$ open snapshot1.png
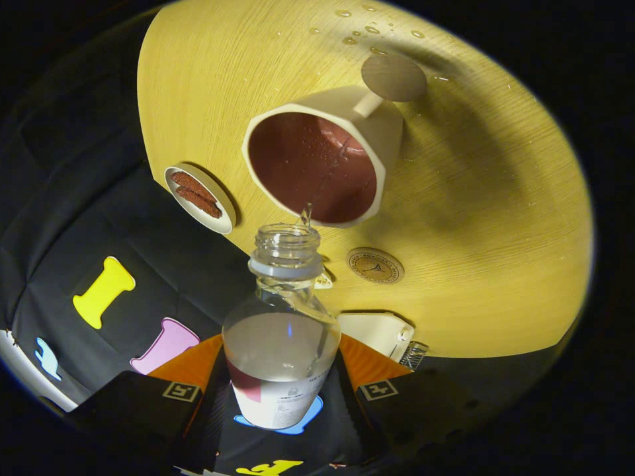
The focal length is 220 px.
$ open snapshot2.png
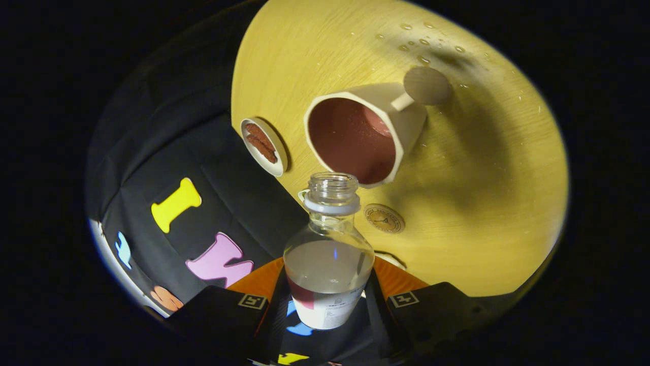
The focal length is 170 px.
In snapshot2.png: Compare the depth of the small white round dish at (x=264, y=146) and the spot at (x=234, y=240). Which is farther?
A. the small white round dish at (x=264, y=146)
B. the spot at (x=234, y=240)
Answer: B
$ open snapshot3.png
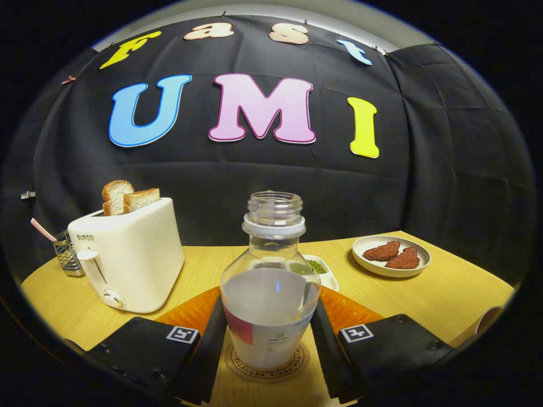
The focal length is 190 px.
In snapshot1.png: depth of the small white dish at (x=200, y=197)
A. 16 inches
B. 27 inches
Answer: A
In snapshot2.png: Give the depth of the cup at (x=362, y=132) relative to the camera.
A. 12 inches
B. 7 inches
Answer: B
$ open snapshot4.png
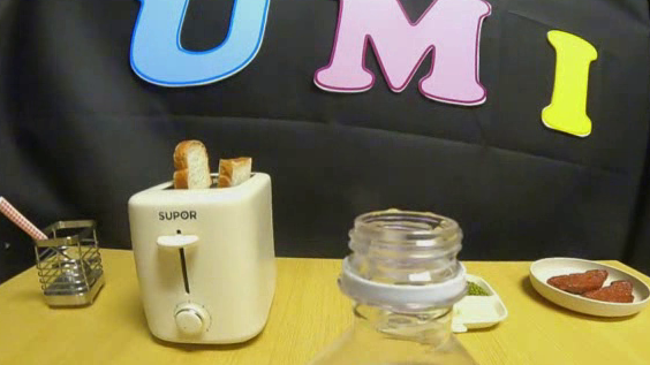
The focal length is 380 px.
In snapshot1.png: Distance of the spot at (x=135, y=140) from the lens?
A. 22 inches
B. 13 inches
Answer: A
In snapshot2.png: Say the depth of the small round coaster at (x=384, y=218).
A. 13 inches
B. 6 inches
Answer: A
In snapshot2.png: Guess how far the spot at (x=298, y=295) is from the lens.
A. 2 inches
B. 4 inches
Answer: B
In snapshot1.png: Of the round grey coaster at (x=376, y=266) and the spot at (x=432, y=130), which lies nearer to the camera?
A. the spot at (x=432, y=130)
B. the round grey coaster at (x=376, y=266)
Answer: A
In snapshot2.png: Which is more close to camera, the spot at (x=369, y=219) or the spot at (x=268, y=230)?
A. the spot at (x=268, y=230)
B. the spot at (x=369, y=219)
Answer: B
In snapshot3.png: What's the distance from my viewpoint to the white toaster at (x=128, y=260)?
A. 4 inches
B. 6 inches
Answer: B
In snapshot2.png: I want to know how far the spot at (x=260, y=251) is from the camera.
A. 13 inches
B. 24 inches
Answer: B
